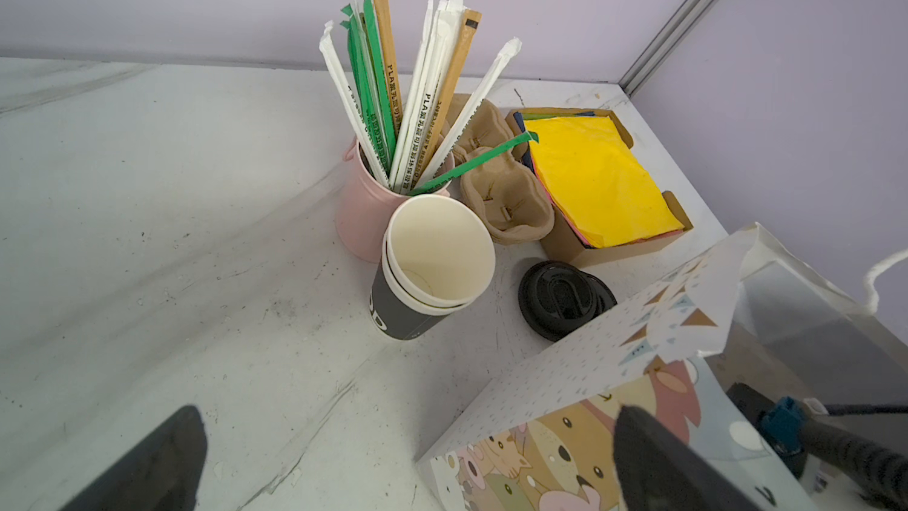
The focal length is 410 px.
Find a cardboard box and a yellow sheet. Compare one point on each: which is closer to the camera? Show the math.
Cardboard box: pixel (561, 243), depth ~ 48.7 cm
Yellow sheet: pixel (602, 187), depth ~ 54.2 cm
Compare the depths: 48.7 < 54.2
Closer: cardboard box
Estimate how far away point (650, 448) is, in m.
0.09
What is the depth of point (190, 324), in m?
0.34
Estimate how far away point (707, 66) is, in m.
0.74
